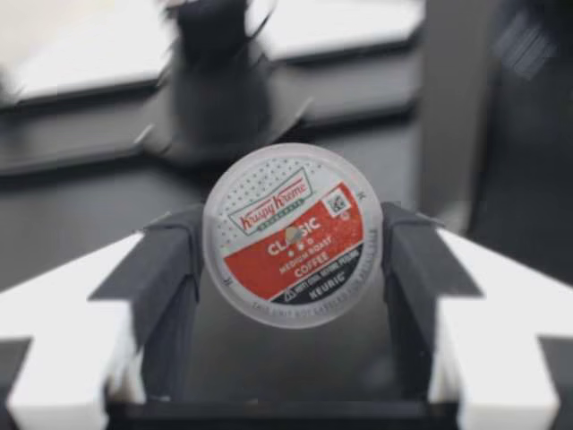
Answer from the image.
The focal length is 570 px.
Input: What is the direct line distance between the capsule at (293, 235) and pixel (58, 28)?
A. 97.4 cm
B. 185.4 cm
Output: A
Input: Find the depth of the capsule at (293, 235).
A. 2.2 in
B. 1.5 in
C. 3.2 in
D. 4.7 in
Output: D
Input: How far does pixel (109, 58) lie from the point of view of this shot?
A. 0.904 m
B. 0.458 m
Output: A
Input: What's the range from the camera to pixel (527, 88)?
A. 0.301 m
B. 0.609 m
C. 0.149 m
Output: A
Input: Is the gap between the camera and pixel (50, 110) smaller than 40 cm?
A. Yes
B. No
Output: B
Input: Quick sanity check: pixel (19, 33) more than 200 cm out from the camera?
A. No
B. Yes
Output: A
